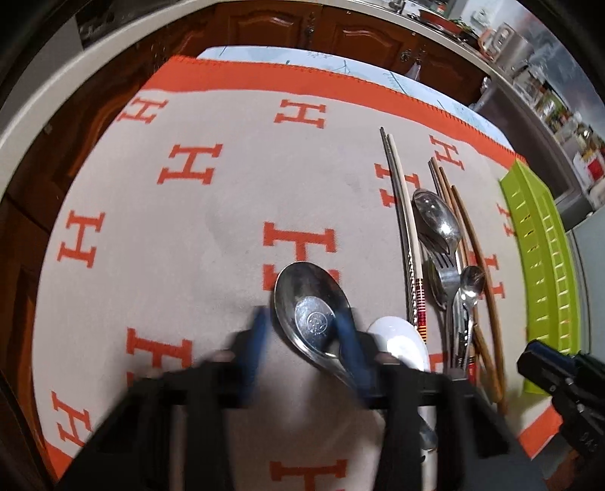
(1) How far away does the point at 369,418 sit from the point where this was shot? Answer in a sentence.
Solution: Looking through the camera, the point at 369,418 is about 11.3 centimeters away.
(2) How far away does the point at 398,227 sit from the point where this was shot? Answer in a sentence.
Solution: Looking through the camera, the point at 398,227 is about 16.5 centimeters away.
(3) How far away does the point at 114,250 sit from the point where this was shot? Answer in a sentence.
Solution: Looking through the camera, the point at 114,250 is about 12.5 centimeters away.
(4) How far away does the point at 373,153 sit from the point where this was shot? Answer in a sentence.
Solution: Looking through the camera, the point at 373,153 is about 19.1 centimeters away.
